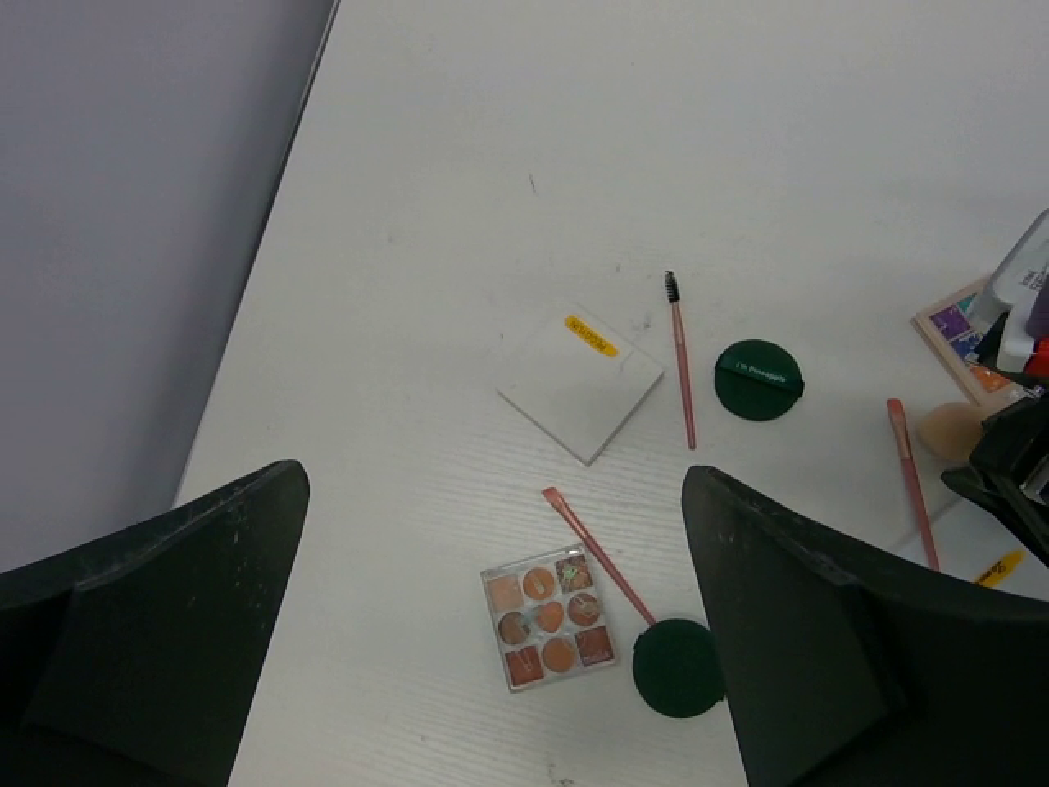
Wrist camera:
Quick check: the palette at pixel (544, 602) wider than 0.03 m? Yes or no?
Yes.
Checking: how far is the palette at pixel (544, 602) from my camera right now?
Approx. 0.37 m.
